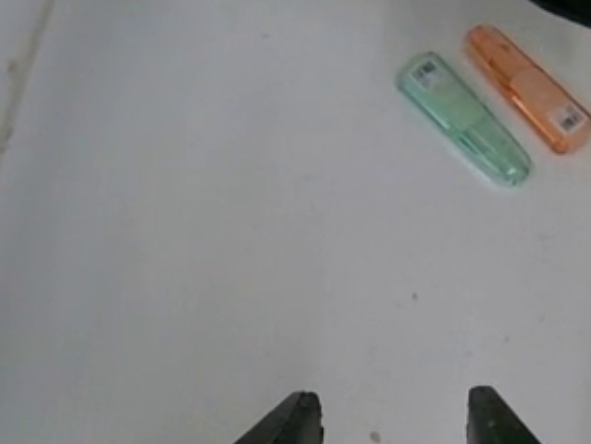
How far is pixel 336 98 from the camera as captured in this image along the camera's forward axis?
43.5 cm

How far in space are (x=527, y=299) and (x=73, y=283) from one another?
21.7 centimetres

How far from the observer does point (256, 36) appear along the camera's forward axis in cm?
45.2

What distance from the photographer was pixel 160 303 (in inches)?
15.66

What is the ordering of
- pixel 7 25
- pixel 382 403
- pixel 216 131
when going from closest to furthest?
pixel 382 403
pixel 216 131
pixel 7 25

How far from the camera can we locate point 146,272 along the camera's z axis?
1.326 ft

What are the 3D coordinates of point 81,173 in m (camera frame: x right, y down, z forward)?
(-0.103, -0.023, 0.426)

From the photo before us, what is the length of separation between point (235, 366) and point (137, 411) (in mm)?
48

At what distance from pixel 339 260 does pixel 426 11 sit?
151mm

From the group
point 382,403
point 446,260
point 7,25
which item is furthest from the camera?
point 7,25

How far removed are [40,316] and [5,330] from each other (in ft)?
0.055

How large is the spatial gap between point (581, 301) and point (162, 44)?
0.253 m

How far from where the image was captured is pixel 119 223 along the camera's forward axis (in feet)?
1.361

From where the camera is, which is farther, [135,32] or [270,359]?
[135,32]

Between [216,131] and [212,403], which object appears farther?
[216,131]

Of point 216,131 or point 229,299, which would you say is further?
point 216,131

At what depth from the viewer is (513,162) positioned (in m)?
0.407

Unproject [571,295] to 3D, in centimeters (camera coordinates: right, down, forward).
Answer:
(13.5, 3.6, 38.7)

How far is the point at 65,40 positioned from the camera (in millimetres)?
456

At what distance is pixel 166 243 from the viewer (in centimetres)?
40.9

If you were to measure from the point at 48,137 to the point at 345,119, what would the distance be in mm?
147

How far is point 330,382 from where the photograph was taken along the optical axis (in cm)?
37.8

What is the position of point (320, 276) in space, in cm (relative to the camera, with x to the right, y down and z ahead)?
(1.2, 2.7, 39.8)
